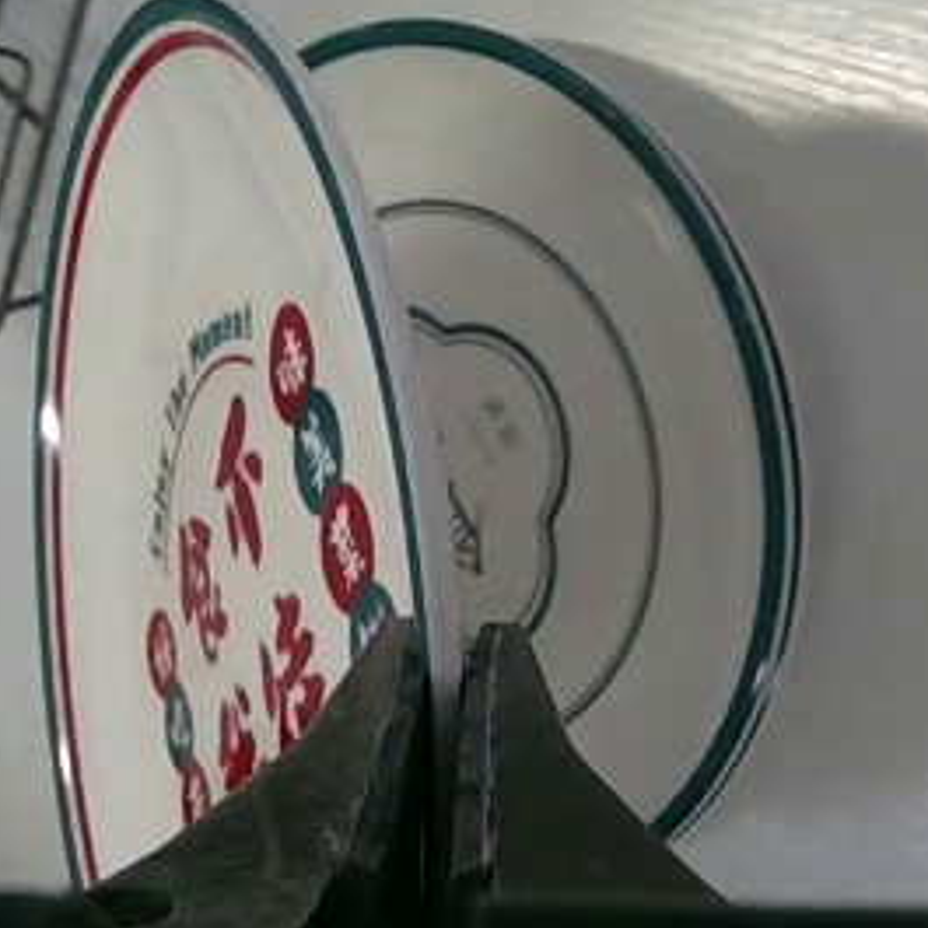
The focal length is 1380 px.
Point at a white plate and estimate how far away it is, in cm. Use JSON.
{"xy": [604, 379], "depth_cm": 26.7}
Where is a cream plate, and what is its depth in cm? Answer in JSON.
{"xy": [239, 502], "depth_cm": 20.3}
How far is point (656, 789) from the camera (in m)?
0.264
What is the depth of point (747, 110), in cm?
24.4
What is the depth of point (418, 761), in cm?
10.7
